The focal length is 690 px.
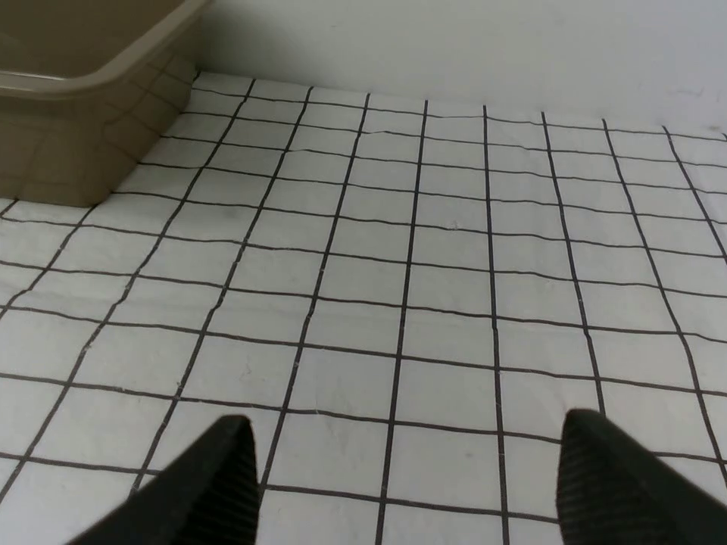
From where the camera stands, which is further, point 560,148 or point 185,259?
point 560,148

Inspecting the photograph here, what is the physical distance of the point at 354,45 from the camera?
0.56m

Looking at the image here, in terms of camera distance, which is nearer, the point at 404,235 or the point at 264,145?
the point at 404,235

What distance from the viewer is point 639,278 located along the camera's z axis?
0.39 meters

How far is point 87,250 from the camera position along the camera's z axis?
0.39 meters

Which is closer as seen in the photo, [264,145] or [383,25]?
[264,145]

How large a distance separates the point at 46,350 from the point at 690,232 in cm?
37.8

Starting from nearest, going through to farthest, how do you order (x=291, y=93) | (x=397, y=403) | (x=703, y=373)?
1. (x=397, y=403)
2. (x=703, y=373)
3. (x=291, y=93)

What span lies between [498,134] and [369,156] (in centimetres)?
10.9

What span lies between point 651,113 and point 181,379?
0.44m

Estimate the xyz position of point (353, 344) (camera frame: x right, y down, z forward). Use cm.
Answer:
(-0.5, 3.5, 33.9)

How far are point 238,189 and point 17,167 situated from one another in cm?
12.6

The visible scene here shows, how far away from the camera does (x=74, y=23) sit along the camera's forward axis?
54.3 centimetres

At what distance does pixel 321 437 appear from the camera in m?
0.29

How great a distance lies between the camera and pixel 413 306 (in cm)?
36.4

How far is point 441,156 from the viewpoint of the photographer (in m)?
0.50

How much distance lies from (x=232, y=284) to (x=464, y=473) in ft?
0.54

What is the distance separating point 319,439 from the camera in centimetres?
29.2

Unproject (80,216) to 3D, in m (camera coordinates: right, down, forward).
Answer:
(-0.167, -0.033, 0.416)

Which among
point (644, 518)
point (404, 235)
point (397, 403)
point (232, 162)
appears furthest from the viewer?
point (232, 162)

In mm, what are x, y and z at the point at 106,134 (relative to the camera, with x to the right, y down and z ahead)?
(-146, -78, 399)

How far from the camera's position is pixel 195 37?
0.51 metres

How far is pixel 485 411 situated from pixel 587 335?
81mm
